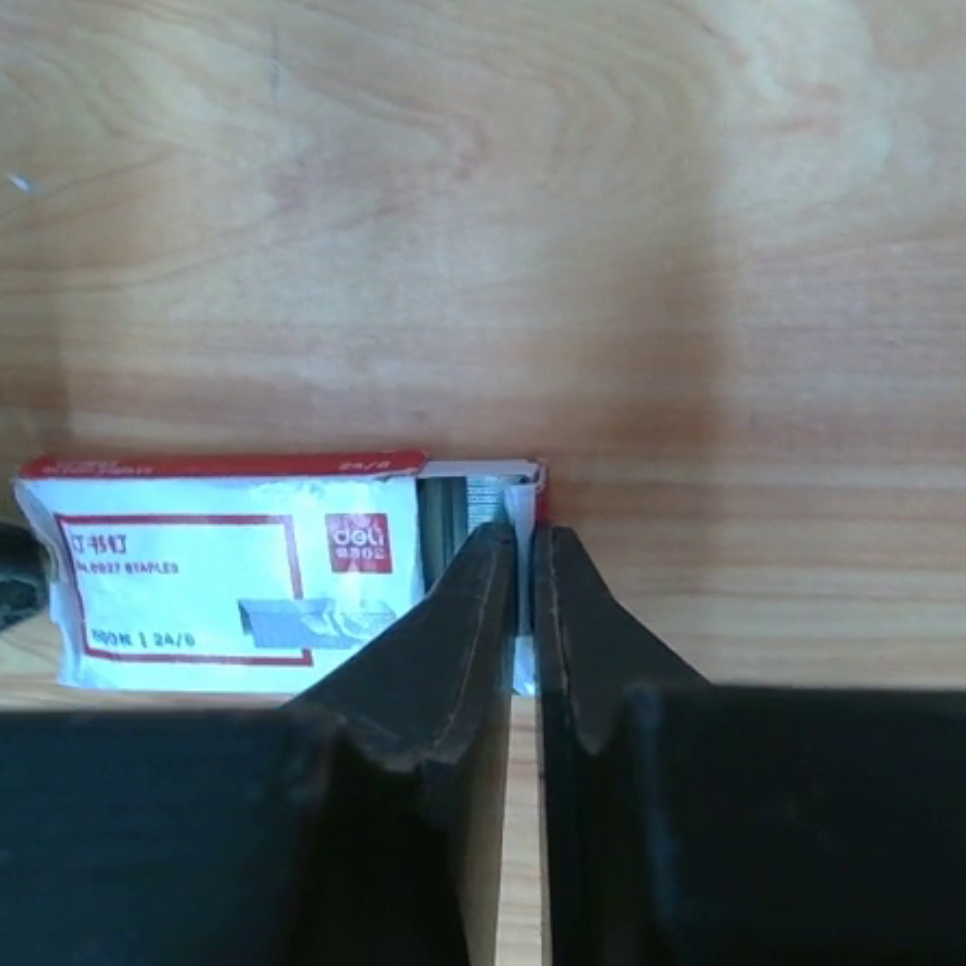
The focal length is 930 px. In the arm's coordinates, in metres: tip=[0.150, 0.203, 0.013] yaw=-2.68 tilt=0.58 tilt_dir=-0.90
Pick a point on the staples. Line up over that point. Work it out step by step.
Staples: pixel (455, 514)
Spot straight below the gripper: (491, 540)
Error right in the image ≈ -0.004 m
Error up in the image ≈ 0.007 m
Image right, in the arm's axes = (cos(yaw), sin(yaw)) = (cos(-2.68), sin(-2.68)) = (-0.895, -0.445)
Image up, in the arm's axes = (-sin(yaw), cos(yaw)) = (0.445, -0.895)
Move = error right × image right + error up × image up = -0.004 × (-0.895, -0.445) + 0.007 × (0.445, -0.895) = (0.007, -0.004) m
New position = tip + move = (0.150, 0.203) + (0.007, -0.004) = (0.157, 0.199) m
Length of the move = √(0.007² + (-0.004)²) = 0.008 m
Already lined up (within 0.02 m)? 0.008 < 0.02, so yes
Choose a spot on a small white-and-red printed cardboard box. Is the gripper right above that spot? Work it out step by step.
Small white-and-red printed cardboard box: pixel (200, 564)
Spot straight below the gripper: (491, 540)
Error right in the image ≈ -0.046 m
Error up in the image ≈ -0.003 m
Image right, in the arm's axes = (cos(yaw), sin(yaw)) = (cos(-2.68), sin(-2.68)) = (-0.895, -0.445)
Image up, in the arm's axes = (-sin(yaw), cos(yaw)) = (0.445, -0.895)
Move = error right × image right + error up × image up = -0.046 × (-0.895, -0.445) + (-0.003) × (0.445, -0.895) = (0.040, 0.023) m
New position = tip + move = (0.150, 0.203) + (0.040, 0.023) = (0.190, 0.226) m
Length of the move = √(0.040² + 0.023²) = 0.046 m
Lined up (within 0.02 m)? 0.046 ≥ 0.02, so no
